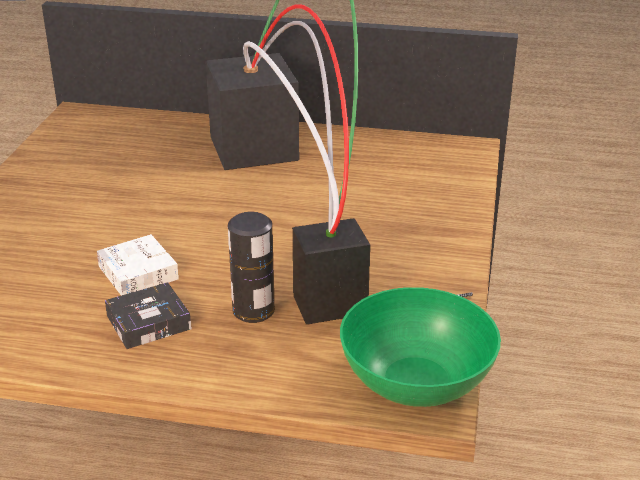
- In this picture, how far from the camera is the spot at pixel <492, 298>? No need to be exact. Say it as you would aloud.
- two hundred thirty-three centimetres
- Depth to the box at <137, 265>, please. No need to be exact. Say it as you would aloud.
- one hundred twenty-eight centimetres
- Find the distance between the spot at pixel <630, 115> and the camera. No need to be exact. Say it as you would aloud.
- three hundred seventeen centimetres
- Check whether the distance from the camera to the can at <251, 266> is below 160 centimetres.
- yes
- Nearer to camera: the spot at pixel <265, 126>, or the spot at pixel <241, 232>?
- the spot at pixel <241, 232>
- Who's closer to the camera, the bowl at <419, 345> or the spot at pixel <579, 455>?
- the bowl at <419, 345>
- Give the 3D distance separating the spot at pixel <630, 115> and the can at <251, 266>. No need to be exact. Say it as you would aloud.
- two hundred thirty-one centimetres
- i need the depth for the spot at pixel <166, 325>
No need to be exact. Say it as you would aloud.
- one hundred nineteen centimetres
